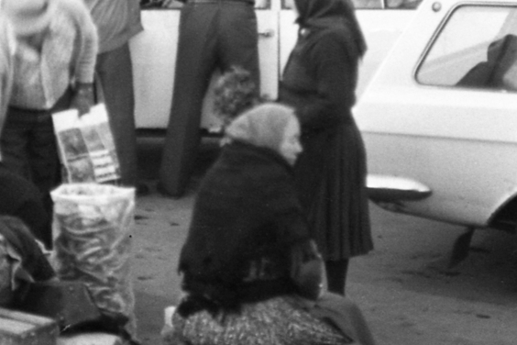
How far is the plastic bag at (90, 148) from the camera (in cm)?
743.8
